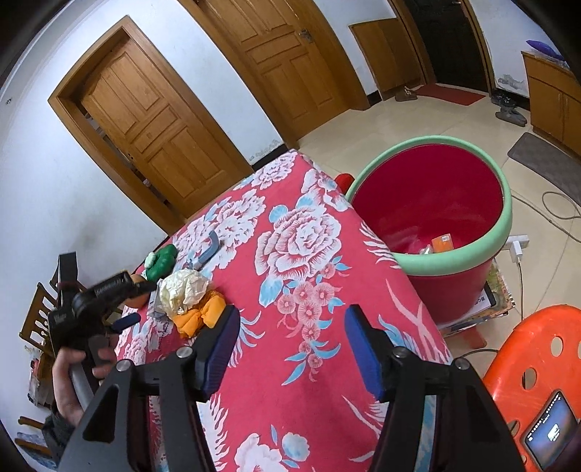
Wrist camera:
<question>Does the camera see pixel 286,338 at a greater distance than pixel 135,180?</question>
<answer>No.</answer>
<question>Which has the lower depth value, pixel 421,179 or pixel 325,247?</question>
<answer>Pixel 325,247.</answer>
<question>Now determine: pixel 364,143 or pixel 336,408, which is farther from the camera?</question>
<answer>Pixel 364,143.</answer>
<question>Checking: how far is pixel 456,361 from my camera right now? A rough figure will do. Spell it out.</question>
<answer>Six centimetres.</answer>
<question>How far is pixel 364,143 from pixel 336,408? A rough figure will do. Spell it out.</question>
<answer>One hundred sixty-one centimetres.</answer>
